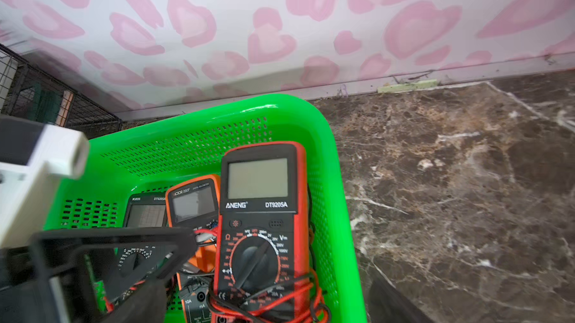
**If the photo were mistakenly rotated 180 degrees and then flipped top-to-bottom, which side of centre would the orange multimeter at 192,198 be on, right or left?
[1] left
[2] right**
[2] right

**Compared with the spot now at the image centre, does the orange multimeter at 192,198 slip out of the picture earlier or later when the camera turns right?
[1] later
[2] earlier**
[2] earlier

